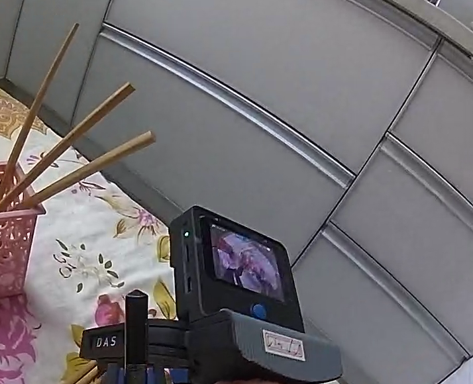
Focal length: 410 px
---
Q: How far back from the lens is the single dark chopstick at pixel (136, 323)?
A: 113mm
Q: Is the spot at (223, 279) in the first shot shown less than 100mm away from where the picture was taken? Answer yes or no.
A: no
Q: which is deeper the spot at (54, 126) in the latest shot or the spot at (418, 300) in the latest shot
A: the spot at (54, 126) in the latest shot
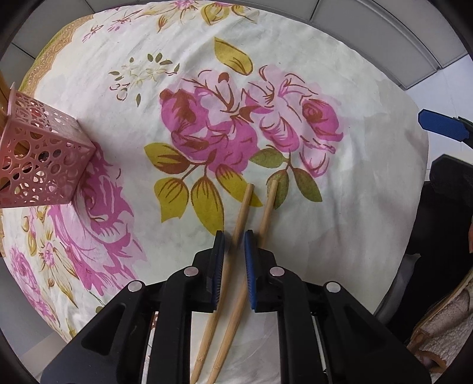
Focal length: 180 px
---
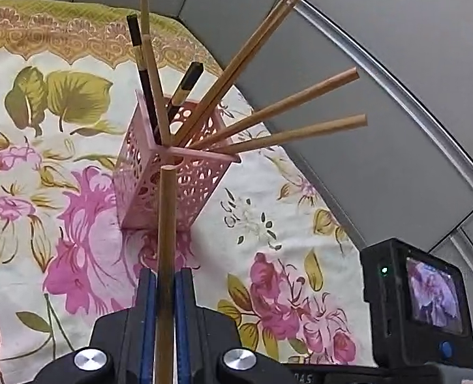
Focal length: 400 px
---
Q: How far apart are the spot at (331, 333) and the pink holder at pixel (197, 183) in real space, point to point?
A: 201mm
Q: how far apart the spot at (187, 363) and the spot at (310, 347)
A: 303mm
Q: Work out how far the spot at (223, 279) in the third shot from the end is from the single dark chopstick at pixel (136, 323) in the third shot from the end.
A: 112mm
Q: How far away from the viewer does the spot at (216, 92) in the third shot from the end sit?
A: 892mm
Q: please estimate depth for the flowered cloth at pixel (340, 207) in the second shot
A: 125mm
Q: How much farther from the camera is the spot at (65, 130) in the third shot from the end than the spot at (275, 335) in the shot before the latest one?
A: 1024mm
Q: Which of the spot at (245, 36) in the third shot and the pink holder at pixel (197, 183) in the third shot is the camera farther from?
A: the spot at (245, 36) in the third shot
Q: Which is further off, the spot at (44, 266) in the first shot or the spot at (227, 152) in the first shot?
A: the spot at (227, 152) in the first shot
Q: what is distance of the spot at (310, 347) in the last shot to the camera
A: 354mm
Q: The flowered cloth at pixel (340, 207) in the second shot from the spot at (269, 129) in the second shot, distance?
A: 81mm
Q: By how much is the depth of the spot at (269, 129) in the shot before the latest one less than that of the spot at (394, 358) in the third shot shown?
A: 56mm
